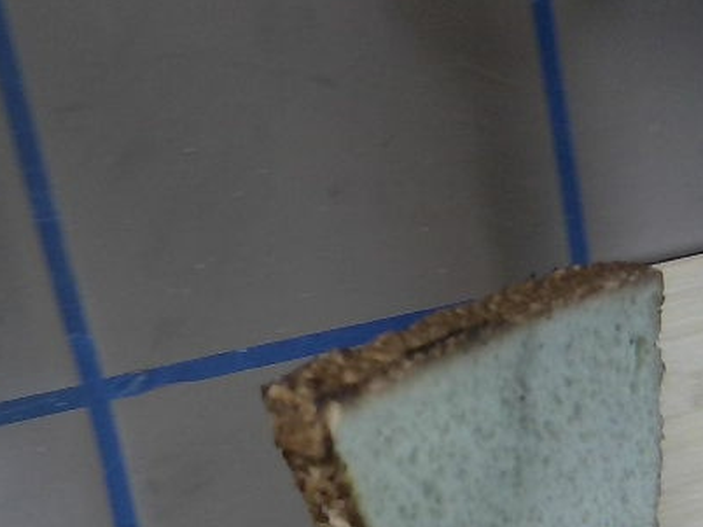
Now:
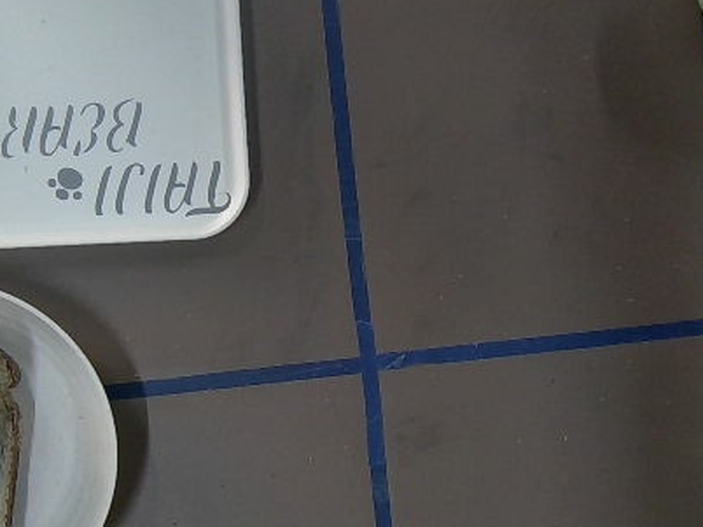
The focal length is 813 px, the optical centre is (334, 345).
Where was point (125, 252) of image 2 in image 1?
out of view
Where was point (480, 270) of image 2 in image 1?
[235, 248]
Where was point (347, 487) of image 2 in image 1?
out of view
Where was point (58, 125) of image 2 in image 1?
out of view
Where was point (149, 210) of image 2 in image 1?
out of view
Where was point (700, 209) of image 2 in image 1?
[523, 140]
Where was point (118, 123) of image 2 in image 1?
out of view
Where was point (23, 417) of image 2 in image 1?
out of view
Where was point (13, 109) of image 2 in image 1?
out of view
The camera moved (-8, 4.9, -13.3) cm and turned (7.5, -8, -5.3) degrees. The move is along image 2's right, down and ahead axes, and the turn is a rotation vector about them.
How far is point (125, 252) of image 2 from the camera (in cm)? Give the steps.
Same point in image 1: out of view, so can't triangulate
Estimated depth ≈ 48.6 cm
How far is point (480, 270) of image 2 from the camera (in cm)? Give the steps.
Same point in image 1: (235, 248)
Lens distortion: small
Corrected for the turn = (235, 248) rotated by (-7.5, 8, 5.3) degrees = (354, 352)
Disparity in x = 354 - 480 = -126 px
Pixels from centre = 354 - 334 = 20 px
Depth = (focal length * move right - pixels from centre * move ahead) / disparity = (813 * (-8) - 20 * (-13.3)) / (-126) = (-6504 - (-266)) / (-126) = -6238 / (-126) = 49.5 cm
